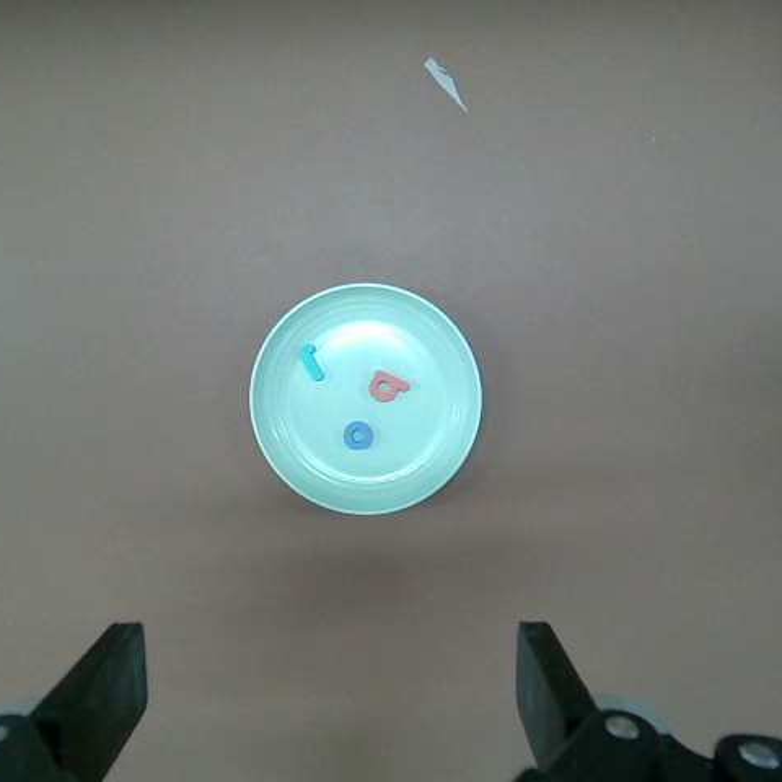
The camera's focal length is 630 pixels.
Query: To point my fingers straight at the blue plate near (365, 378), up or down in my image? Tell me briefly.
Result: Up from the camera's view.
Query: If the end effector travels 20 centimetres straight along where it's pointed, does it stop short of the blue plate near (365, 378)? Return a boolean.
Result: true
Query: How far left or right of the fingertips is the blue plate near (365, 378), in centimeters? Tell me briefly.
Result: Around 0.3 centimetres right.
